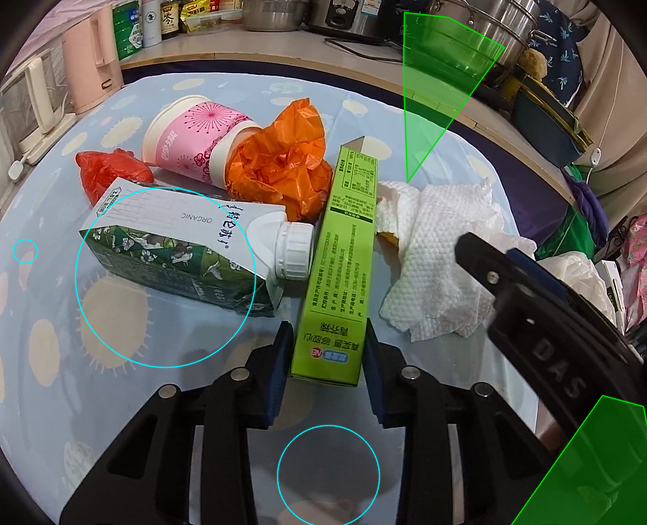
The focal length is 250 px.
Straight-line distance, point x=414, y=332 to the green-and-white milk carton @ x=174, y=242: 145 mm.
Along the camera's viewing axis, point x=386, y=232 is 151 mm out.
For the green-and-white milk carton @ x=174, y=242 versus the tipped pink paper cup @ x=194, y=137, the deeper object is the tipped pink paper cup.
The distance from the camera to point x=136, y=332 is 111 mm.
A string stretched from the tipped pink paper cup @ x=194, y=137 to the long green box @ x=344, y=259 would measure 130 mm.
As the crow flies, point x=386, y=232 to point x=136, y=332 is 165 mm.
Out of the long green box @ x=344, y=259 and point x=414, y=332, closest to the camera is the long green box @ x=344, y=259.
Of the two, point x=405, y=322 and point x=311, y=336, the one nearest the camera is point x=311, y=336.
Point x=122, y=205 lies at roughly 99 mm from the camera.
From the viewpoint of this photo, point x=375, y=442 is 110 mm away.
